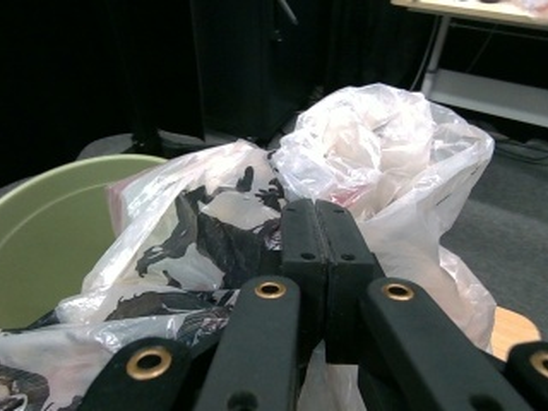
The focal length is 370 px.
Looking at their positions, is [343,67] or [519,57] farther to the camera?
[343,67]

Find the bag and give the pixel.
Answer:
[384,139]

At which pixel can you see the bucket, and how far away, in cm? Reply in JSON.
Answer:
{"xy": [28, 249], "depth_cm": 37.8}

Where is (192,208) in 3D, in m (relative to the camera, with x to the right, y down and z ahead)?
(-0.034, 0.001, 0.158)

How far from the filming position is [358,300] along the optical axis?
75 mm

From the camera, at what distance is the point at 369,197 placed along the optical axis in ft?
0.492

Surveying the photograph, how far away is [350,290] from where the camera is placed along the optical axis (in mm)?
78

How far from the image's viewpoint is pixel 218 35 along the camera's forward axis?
4.915ft

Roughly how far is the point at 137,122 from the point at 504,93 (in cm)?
160.7

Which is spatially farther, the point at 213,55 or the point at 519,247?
the point at 213,55

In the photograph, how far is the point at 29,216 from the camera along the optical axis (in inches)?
14.84

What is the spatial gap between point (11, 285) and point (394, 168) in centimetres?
37.2

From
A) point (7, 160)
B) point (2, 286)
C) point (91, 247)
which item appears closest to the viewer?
point (2, 286)

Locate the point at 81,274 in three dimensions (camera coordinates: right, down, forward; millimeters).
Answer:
(-222, 80, 431)

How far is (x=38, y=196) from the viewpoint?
0.380 meters

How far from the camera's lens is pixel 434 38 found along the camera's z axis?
5.193 ft

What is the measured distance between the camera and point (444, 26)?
1460mm

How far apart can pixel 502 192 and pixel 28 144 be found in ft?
6.269

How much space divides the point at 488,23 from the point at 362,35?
1.912 feet
